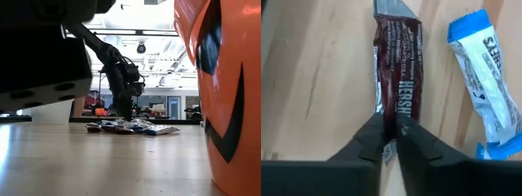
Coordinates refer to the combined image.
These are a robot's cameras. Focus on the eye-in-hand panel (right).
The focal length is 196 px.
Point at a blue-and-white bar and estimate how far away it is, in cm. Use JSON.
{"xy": [489, 90], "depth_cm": 10.8}
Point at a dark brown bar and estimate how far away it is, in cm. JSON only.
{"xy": [399, 81], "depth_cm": 10.4}
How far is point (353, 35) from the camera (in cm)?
11.3
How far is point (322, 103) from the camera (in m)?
0.111
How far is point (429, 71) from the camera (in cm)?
12.2
